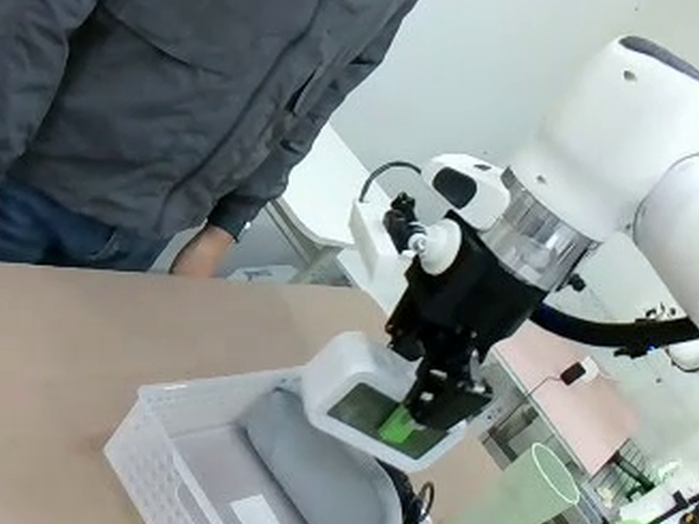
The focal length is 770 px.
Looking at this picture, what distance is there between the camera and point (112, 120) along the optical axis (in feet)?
2.358

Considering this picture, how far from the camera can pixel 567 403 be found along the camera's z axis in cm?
225.0

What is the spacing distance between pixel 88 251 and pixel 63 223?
2.04 inches

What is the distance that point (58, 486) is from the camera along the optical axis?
54.5 cm

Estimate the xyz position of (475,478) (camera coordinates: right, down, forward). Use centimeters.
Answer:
(19.2, 32.4, 112.3)

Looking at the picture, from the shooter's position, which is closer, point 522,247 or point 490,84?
point 522,247

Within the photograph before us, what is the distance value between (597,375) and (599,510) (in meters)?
0.861

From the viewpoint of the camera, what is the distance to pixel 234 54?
28.70 inches

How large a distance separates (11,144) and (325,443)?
0.386 meters

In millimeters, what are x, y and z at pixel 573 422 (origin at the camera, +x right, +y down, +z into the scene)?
(662, 462, 2165)

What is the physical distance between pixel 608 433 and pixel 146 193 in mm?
1977

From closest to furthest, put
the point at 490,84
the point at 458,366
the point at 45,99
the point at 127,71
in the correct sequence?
the point at 458,366 < the point at 45,99 < the point at 127,71 < the point at 490,84

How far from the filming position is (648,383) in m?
3.757

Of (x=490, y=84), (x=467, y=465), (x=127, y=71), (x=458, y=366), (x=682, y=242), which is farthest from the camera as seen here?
(x=490, y=84)

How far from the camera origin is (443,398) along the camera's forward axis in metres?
0.529

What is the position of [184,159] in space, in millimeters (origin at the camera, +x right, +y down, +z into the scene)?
(-170, -108, 782)

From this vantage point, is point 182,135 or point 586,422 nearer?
point 182,135

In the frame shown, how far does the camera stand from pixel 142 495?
59.2 centimetres

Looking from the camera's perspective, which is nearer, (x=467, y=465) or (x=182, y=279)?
(x=182, y=279)

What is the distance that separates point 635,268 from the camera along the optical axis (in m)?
4.007

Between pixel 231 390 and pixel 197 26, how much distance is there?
0.343m

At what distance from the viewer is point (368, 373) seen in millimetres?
536

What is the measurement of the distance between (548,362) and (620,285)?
1.869 metres
